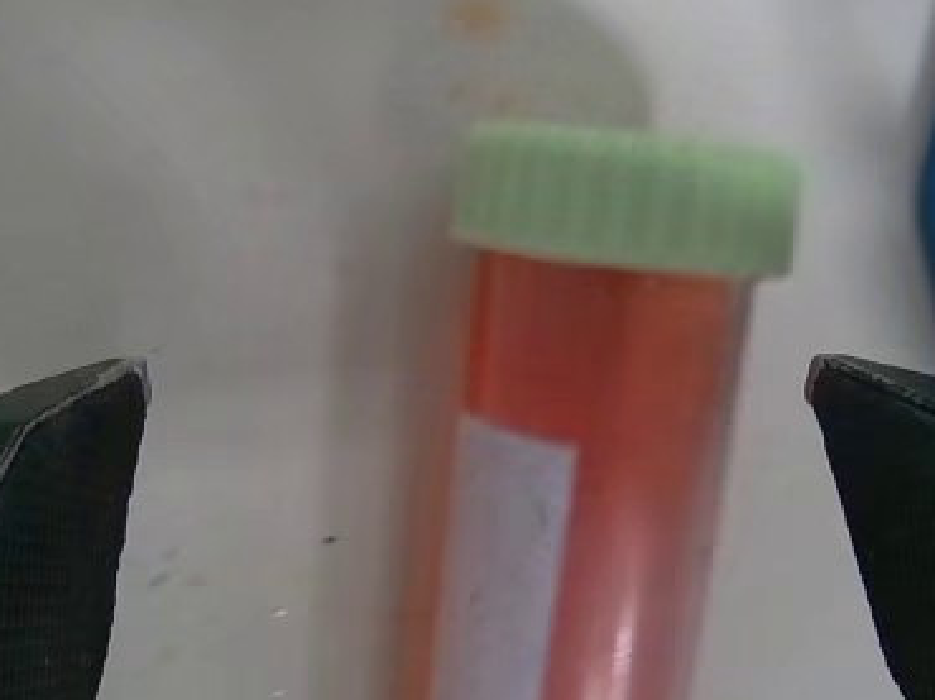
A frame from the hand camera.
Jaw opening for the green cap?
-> 13 mm.
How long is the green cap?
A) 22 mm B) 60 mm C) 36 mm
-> C)
